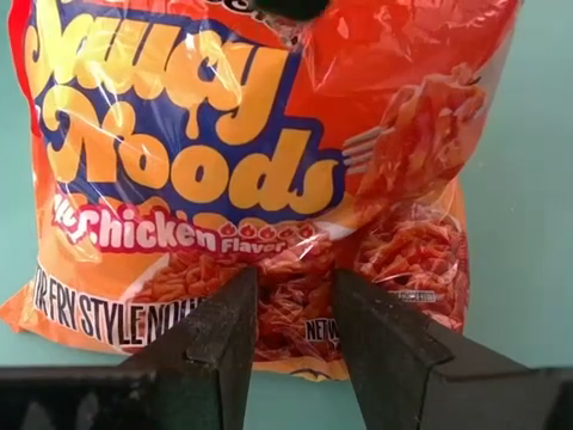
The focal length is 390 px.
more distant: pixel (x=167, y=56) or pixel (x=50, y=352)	Pixel (x=50, y=352)
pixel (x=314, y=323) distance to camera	10 cm
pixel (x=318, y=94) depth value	8 cm
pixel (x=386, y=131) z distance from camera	9 cm
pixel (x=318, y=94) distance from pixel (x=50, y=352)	12 cm
